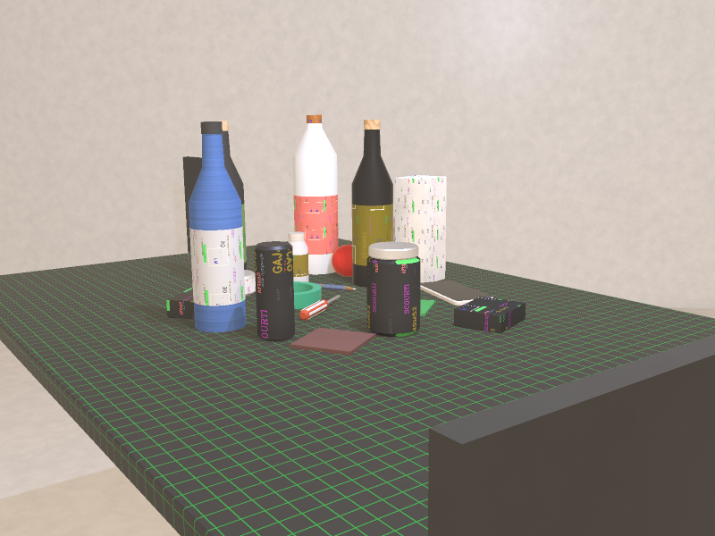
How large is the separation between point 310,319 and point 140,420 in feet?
1.376

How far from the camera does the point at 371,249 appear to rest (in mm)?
1052

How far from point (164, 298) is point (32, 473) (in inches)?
61.64

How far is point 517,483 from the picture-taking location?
1.065 feet

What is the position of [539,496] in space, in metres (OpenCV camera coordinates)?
(0.081, 0.102, 0.335)

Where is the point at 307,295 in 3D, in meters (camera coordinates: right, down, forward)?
(-0.083, 0.045, 1.224)

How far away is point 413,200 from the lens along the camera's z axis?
136.7 centimetres

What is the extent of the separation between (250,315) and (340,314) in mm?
142

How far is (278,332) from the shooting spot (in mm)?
1036

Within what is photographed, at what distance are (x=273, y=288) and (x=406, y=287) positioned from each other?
18.4cm

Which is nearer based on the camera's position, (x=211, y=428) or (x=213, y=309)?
(x=211, y=428)

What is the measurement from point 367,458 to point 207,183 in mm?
528

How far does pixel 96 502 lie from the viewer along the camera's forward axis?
2.315 m

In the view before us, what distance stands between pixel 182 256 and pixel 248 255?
0.148 meters

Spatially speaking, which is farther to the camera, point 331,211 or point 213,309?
point 331,211

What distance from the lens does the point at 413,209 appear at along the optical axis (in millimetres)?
1370

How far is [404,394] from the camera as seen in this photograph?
2.750ft

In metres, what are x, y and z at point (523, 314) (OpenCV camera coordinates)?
(0.251, 0.070, 1.133)

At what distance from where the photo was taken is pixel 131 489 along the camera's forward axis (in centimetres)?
239.1

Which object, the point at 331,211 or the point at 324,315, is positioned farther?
the point at 331,211

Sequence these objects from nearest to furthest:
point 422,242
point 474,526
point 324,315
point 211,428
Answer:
point 474,526 < point 211,428 < point 324,315 < point 422,242

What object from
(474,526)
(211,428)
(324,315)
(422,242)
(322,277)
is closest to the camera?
(474,526)

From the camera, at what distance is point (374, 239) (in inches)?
53.26
